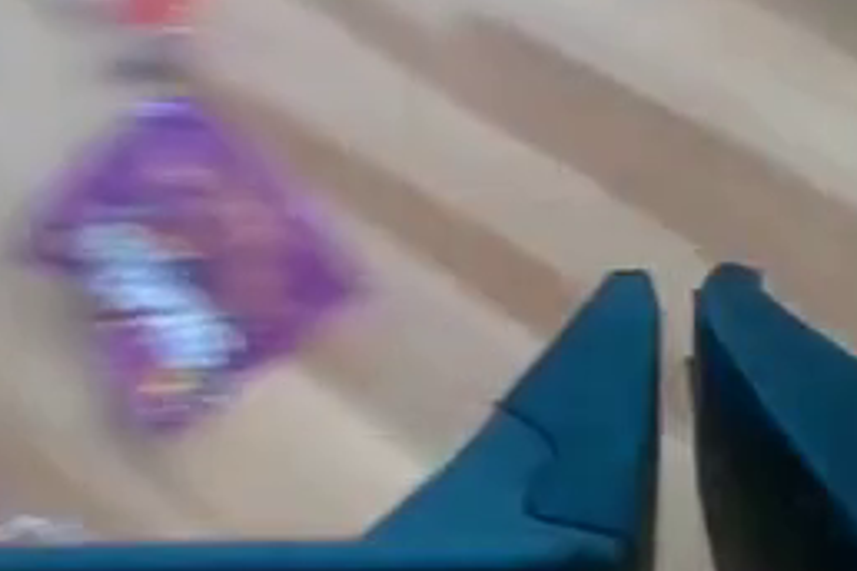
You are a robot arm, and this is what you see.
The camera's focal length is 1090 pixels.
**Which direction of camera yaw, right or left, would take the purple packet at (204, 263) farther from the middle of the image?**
Right.

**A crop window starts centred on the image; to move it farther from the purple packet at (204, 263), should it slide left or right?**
Right.

